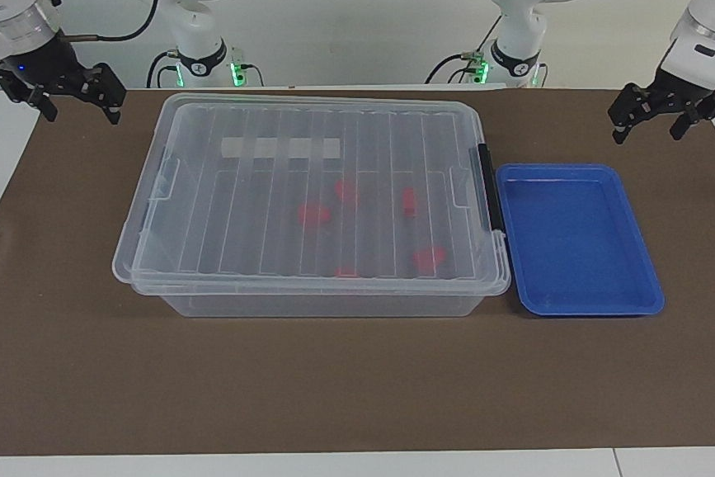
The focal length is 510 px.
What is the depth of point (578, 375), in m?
0.858
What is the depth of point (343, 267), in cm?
77.5
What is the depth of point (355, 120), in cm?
95.3
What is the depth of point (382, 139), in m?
0.927
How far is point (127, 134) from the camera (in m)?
1.147
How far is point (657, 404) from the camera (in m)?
0.832
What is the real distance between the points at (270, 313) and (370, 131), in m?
0.377
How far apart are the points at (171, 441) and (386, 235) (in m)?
0.462
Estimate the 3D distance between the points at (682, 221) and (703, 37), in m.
0.583
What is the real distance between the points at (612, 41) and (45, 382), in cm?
204.9
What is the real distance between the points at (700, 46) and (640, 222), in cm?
53.0
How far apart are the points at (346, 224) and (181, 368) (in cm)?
37.4
